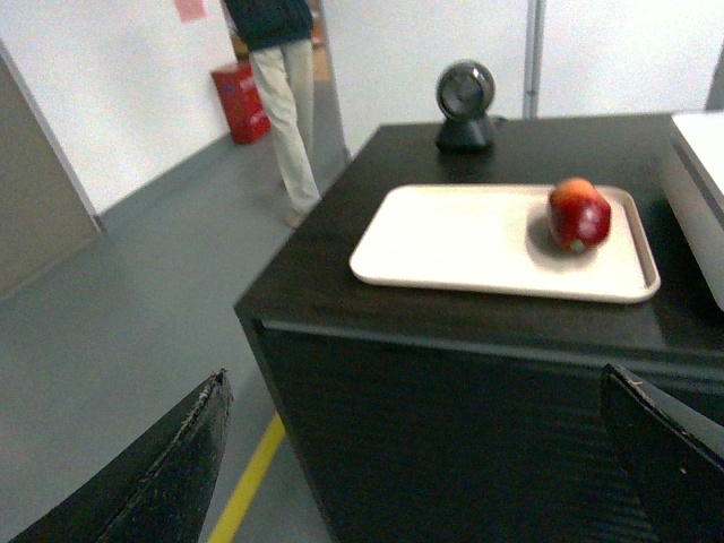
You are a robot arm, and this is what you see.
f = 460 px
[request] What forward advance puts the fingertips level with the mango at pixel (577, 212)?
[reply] 0.345 m
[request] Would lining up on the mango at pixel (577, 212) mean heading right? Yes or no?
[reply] Yes
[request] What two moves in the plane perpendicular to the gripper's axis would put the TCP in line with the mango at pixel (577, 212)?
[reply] Right 0.195 m, down 0.099 m
